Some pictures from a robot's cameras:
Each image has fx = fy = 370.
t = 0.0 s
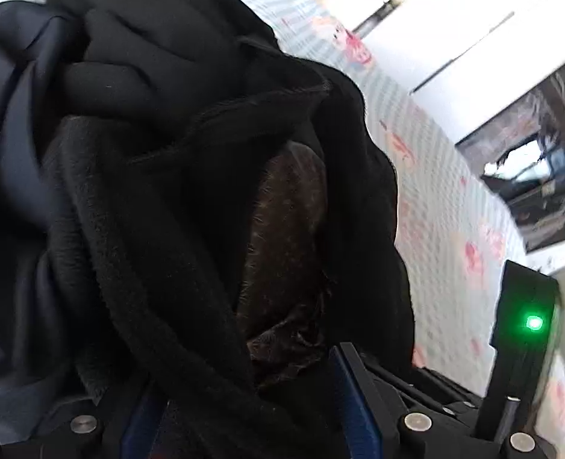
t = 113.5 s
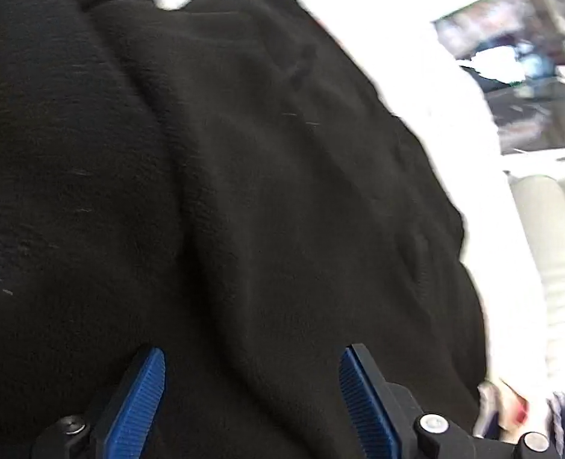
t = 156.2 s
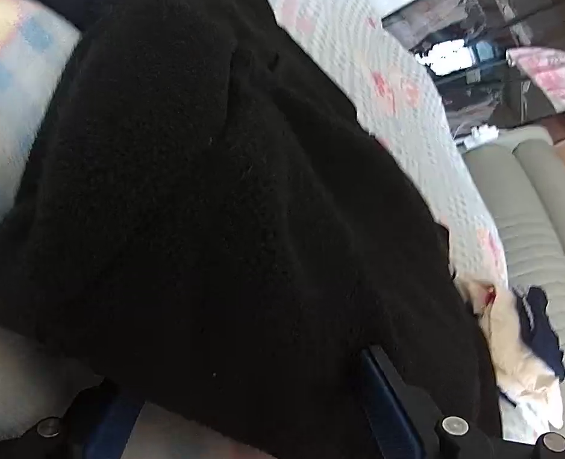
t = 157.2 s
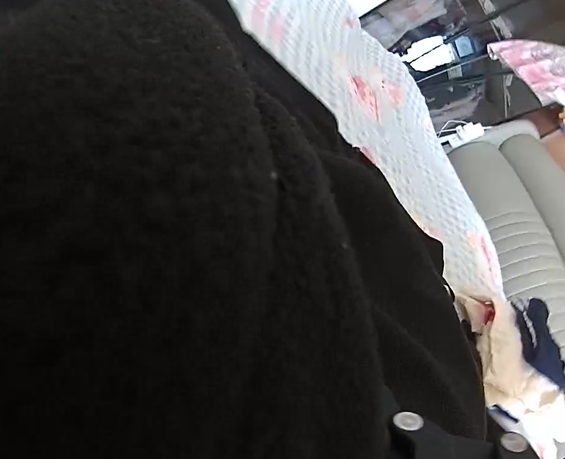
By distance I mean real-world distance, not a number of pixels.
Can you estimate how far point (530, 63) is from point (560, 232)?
around 44.6 inches
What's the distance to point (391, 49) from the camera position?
around 79.4 inches
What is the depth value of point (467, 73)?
around 79.5 inches
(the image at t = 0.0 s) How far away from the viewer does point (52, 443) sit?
around 2.3 inches
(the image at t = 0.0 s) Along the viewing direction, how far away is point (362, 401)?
around 3.5 inches
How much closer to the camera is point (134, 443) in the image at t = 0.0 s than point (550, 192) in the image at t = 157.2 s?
44.1 inches
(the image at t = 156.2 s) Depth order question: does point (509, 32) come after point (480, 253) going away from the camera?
yes
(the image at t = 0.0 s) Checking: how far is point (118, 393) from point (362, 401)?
around 2.5 inches
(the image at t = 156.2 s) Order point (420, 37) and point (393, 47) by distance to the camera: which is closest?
point (393, 47)
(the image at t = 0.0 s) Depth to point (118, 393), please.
around 3.2 inches
